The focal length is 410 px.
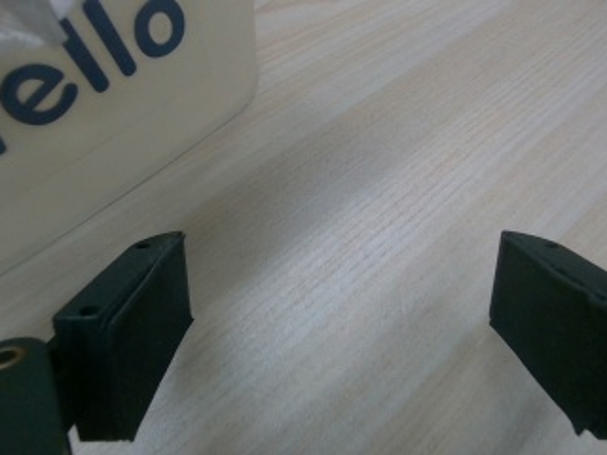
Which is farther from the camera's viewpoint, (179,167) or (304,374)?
(179,167)

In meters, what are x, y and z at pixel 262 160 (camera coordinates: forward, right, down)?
(0.142, -0.014, -0.023)

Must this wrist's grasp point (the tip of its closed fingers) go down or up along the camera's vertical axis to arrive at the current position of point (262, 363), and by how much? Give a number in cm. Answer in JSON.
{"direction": "down", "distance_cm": 2.9}

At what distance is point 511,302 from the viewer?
86 mm

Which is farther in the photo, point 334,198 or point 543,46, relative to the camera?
point 543,46

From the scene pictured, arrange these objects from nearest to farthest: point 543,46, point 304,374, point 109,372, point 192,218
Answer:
point 109,372, point 304,374, point 192,218, point 543,46

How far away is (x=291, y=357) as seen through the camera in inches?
4.35

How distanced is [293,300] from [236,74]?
0.248ft

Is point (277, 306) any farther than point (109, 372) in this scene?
Yes

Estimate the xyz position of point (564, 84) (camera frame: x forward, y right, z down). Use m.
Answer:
(0.161, 0.104, -0.057)

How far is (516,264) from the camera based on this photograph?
0.084 m

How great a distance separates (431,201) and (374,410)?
6.7 centimetres

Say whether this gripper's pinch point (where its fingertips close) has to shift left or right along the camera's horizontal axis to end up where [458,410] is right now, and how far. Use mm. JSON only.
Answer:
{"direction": "right", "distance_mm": 28}

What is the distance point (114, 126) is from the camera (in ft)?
0.368

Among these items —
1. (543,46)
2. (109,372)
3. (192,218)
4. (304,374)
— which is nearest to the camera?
(109,372)

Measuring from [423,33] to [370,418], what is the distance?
0.153m

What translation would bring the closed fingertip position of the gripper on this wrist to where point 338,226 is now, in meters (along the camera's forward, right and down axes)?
(0.016, 0.000, -0.008)

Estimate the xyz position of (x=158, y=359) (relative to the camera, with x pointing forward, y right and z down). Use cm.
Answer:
(7.8, -2.7, 2.5)

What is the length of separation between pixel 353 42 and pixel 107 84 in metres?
0.106

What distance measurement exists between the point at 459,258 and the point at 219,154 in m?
0.086

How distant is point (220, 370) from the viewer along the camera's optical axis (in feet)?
0.357

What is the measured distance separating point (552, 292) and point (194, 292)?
0.294 feet

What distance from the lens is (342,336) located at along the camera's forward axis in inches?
4.46

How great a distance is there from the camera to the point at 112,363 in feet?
0.205

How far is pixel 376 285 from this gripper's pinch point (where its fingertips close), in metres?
0.016

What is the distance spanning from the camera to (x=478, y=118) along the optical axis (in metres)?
0.152

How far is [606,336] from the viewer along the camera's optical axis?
0.205 ft
